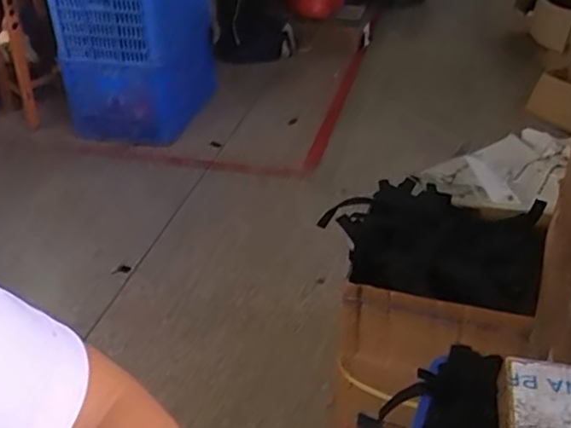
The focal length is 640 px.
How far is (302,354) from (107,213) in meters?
0.889

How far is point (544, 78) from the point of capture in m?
2.564

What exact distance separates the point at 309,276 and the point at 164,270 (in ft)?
1.442

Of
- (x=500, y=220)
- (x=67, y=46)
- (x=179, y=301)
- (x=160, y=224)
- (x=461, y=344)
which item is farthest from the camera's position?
(x=67, y=46)

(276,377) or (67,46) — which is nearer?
(276,377)

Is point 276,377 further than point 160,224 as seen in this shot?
No

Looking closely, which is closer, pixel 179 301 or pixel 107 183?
pixel 179 301

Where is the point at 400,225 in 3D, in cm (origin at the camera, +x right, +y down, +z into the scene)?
(24.1, 2.4, 132.7)

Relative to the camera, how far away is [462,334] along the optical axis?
1038mm

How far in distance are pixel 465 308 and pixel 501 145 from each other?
54.95 inches

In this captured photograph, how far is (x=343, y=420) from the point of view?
51.02 inches

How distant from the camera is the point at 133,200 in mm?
2095

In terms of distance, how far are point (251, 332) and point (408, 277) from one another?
1.745ft

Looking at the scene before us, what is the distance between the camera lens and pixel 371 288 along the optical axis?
107.0cm

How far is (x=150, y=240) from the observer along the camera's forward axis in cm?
194.7

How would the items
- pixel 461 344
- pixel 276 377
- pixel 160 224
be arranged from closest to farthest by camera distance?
pixel 461 344 → pixel 276 377 → pixel 160 224

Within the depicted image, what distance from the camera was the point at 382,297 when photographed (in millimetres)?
1068

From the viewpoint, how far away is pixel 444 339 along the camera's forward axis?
1054 millimetres

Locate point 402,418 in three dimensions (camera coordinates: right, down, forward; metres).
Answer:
(0.216, 0.378, 1.170)

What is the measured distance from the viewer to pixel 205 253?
6.139 feet

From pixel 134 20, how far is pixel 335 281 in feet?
3.523

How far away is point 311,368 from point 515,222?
1.801 feet

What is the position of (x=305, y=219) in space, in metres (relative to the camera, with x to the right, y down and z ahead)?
(0.057, 0.016, 1.850)
